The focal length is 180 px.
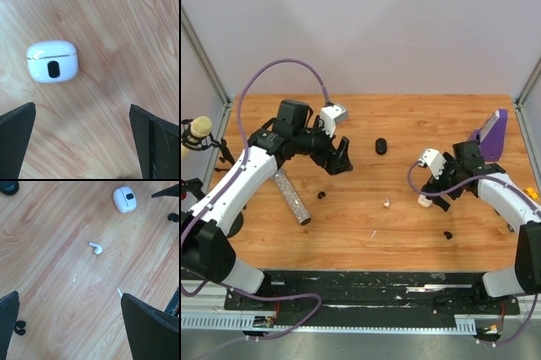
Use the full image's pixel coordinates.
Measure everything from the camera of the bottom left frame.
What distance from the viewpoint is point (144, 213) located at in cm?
42.8

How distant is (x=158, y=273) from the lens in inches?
16.81

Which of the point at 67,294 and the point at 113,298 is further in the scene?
the point at 113,298

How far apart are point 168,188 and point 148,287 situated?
20.0 centimetres

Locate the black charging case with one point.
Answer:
[1,181]

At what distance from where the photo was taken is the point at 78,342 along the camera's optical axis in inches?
13.99

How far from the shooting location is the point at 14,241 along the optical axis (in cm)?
33.0

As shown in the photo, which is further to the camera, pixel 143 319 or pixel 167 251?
pixel 167 251

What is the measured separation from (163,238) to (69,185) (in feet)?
0.80

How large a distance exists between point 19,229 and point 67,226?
3.76 inches

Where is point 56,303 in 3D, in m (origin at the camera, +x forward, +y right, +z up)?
(0.347, -0.066, -0.065)

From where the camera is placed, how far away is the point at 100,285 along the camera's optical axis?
0.38 metres

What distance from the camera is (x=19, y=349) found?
319 mm

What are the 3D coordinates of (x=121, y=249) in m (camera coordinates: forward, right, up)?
(0.402, 0.069, 0.045)

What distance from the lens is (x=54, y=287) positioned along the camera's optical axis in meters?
0.35

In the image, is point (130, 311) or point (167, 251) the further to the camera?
point (167, 251)

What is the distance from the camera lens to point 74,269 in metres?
0.36

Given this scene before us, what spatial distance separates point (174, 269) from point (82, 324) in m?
0.25
